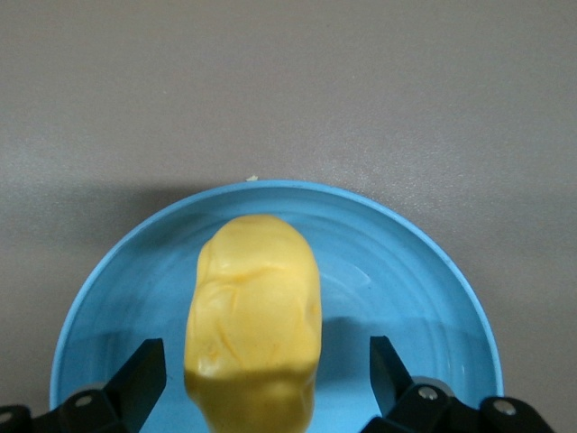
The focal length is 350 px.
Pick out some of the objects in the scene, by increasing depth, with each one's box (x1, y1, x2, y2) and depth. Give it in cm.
yellow dough: [184, 215, 322, 433]; 11.6 cm
blue plate: [50, 180, 503, 433]; 16.4 cm

